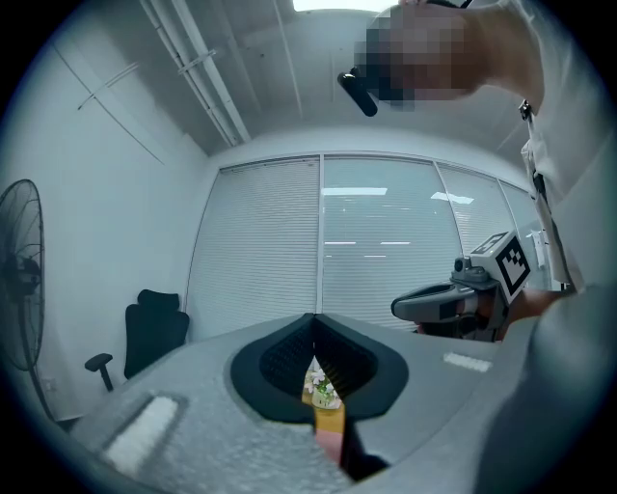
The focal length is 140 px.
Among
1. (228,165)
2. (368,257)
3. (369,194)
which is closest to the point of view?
(368,257)

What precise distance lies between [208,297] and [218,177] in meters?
1.24

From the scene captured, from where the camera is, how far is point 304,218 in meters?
1.06

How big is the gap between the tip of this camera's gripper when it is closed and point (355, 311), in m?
0.86

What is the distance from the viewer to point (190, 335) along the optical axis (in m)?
0.93

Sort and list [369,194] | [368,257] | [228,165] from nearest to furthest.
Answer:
[368,257] → [369,194] → [228,165]

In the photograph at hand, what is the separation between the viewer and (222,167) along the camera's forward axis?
53.57 inches

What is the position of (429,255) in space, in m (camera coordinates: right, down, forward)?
(0.846, 0.074, 0.859)

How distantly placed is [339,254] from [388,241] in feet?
1.17

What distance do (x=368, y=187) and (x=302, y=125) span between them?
1.10 metres

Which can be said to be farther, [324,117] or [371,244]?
[324,117]

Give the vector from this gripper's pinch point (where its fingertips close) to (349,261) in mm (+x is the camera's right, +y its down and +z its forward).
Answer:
(251, 59, 821)

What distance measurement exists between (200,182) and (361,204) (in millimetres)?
1745

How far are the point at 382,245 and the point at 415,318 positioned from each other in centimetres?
85.7

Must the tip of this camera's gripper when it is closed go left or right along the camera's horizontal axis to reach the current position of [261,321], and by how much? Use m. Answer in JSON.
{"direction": "left", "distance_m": 0.336}

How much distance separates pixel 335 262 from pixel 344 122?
5.068 feet

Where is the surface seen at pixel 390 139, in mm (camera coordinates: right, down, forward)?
(817, -1067, 1167)

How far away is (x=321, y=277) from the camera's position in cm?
92.1

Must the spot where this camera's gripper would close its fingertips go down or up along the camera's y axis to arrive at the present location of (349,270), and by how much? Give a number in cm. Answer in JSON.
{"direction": "down", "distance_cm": 11.4}

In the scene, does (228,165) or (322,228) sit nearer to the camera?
(322,228)

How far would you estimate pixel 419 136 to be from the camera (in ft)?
3.77

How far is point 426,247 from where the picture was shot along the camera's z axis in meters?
0.88

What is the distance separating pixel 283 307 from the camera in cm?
90.7

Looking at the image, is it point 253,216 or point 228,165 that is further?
point 228,165

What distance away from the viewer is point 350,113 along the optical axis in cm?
135.1

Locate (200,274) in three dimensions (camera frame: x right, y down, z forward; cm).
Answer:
(-95.5, 25.9, 107.6)

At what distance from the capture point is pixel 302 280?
3.086ft
